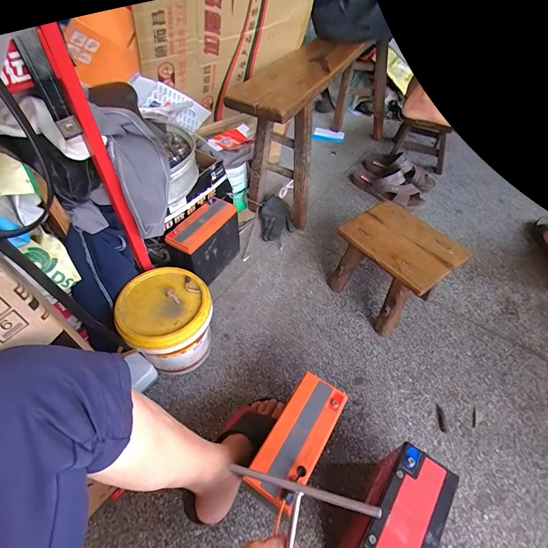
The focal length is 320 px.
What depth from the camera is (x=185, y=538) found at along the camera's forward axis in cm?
51.9

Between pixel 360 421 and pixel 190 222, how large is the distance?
0.582 metres

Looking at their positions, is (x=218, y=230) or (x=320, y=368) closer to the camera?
(x=320, y=368)

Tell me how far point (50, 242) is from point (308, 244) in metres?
0.647

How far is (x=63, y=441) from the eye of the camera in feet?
0.816

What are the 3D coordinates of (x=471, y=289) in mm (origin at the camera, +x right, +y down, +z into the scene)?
(539, 44, 877)

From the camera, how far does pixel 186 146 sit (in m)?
0.759

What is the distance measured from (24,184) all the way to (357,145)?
1301 mm

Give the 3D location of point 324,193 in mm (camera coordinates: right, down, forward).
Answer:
(183, -292, 1160)

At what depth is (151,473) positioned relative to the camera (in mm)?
365

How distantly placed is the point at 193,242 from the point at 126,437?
0.472 meters

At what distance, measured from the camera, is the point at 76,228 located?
1.733 ft

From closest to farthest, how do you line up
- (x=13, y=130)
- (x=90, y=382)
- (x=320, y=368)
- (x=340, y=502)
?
(x=90, y=382), (x=340, y=502), (x=13, y=130), (x=320, y=368)

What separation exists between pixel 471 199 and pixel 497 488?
96.0 centimetres

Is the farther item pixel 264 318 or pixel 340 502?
pixel 264 318

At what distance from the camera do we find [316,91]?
0.758 m

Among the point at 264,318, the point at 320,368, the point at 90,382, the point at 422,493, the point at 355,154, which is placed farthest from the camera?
the point at 355,154

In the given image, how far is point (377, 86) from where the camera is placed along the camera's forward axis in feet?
4.351

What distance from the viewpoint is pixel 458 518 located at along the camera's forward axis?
54.4 centimetres

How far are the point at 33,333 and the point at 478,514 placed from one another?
0.720 meters

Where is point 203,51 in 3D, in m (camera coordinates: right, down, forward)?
(-0.169, -0.536, 0.773)

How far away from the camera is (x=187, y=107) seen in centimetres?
85.6

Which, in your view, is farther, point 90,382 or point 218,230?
point 218,230
